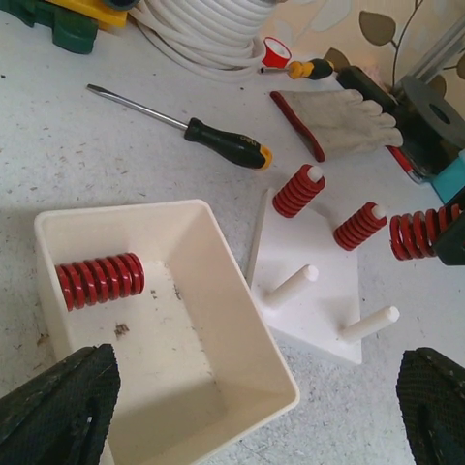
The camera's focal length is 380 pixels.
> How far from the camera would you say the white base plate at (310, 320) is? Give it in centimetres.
Its depth is about 33.3 cm.
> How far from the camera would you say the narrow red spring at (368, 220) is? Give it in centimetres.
Its depth is about 38.2 cm.
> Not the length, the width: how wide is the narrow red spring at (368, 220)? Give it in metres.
It measures about 0.028 m.
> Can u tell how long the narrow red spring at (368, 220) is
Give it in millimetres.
close to 59 mm
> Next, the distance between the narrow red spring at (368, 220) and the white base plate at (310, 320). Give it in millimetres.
I'd say 121 mm.
